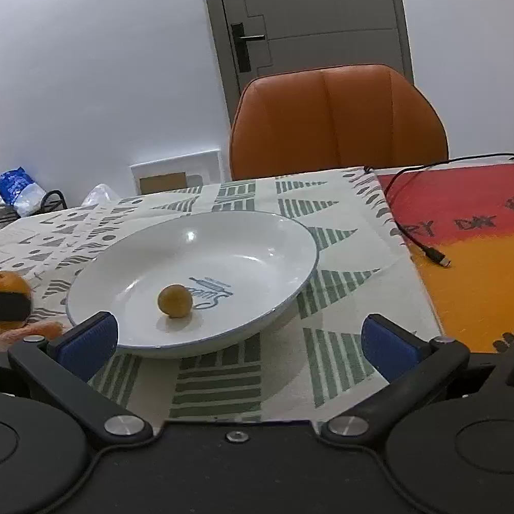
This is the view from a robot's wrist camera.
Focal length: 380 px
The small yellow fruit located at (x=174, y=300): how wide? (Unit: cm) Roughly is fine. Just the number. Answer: 3
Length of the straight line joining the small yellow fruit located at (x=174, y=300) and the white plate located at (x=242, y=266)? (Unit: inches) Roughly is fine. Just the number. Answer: 3
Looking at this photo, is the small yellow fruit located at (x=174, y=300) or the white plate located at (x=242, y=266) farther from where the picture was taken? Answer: white plate
